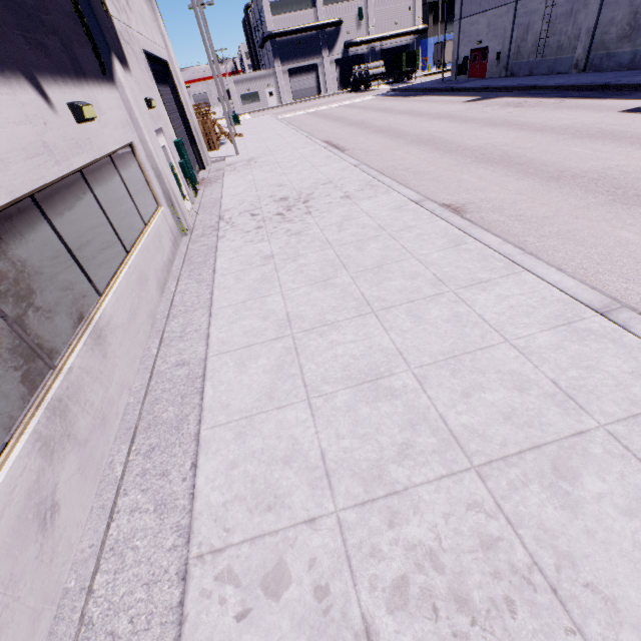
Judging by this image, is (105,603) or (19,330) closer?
(105,603)

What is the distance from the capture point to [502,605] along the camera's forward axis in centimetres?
209

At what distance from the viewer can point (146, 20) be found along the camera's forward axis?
12281 millimetres

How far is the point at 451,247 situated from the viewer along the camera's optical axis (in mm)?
5918

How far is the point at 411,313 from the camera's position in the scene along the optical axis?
4.60 m

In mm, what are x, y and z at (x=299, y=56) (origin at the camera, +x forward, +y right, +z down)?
(51500, -3299, -42407)

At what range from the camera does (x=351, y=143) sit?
56.0 ft

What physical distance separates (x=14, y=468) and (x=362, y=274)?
4.87 metres

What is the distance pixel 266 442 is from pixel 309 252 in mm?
4349

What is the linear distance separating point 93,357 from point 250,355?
72.9 inches

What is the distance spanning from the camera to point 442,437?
3.06 metres

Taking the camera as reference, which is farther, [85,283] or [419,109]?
[419,109]

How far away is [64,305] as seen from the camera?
3.76 metres

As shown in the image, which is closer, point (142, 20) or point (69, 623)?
point (69, 623)

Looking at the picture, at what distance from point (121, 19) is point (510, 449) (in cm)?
1340

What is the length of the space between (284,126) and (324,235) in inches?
934

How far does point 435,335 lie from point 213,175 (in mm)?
15224

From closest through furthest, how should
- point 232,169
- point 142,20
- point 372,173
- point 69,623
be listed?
1. point 69,623
2. point 372,173
3. point 142,20
4. point 232,169

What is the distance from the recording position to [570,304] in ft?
13.8

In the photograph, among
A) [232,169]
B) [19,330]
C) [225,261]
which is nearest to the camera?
[19,330]

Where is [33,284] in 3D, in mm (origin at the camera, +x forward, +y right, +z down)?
(3377, -3023, -375)

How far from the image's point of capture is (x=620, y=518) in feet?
7.71

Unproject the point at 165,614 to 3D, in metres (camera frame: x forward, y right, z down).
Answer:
(2.46, -1.19, 2.26)
